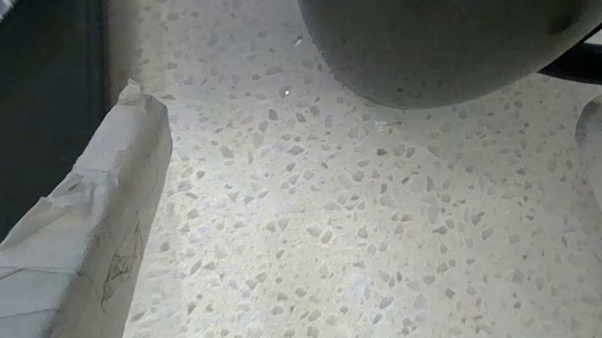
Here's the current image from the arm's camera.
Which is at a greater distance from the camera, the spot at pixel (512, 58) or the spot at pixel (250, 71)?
Of the spot at pixel (512, 58) and the spot at pixel (250, 71), the more remote from the camera is the spot at pixel (250, 71).
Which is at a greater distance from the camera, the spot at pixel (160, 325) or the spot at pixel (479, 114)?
Of the spot at pixel (160, 325) and the spot at pixel (479, 114), the more remote from the camera is the spot at pixel (479, 114).
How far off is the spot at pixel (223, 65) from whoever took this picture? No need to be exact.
Looking through the camera, the spot at pixel (223, 65) is about 18 centimetres away.
